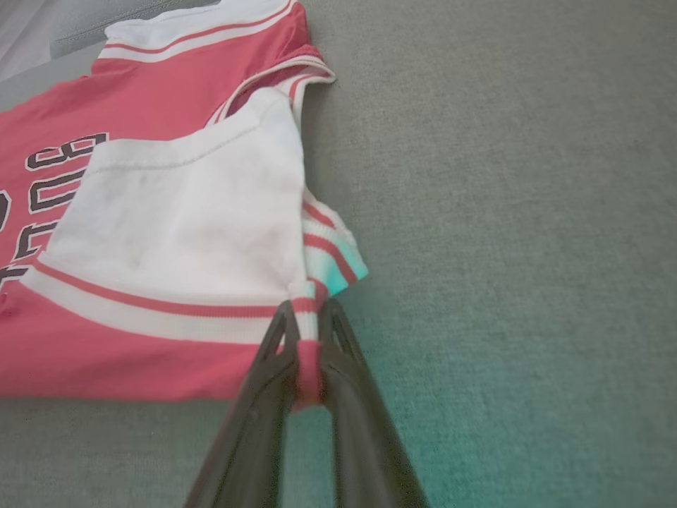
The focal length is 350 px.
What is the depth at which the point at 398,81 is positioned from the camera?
0.652 ft

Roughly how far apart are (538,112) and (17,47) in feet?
7.298

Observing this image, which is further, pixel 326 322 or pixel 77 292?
pixel 77 292

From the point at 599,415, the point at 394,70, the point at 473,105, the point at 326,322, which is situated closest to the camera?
the point at 326,322

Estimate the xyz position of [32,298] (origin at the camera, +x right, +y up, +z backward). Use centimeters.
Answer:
(-14.2, -2.0, -14.4)

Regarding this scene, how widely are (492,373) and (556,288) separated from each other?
0.041 meters

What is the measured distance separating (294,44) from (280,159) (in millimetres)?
113

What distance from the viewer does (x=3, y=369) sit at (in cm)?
12.6

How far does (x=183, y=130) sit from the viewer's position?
193mm

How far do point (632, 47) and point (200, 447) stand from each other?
0.914 ft

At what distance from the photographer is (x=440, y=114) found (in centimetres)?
18.2

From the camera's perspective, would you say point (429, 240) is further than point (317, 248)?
Yes

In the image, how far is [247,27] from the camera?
0.232 m

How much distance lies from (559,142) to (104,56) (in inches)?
11.51

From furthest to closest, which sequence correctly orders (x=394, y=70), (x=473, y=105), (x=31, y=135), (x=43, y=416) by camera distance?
1. (x=31, y=135)
2. (x=394, y=70)
3. (x=473, y=105)
4. (x=43, y=416)

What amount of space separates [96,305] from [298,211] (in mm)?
94

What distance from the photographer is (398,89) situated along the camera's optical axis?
7.70 inches

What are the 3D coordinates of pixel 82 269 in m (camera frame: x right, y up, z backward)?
(-0.115, -0.006, -0.145)

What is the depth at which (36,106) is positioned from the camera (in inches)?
9.58

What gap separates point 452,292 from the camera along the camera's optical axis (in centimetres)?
13.8

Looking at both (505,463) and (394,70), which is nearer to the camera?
(505,463)

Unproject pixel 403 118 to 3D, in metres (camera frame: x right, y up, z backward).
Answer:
(0.032, 0.068, -0.184)

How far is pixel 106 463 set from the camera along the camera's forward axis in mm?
125
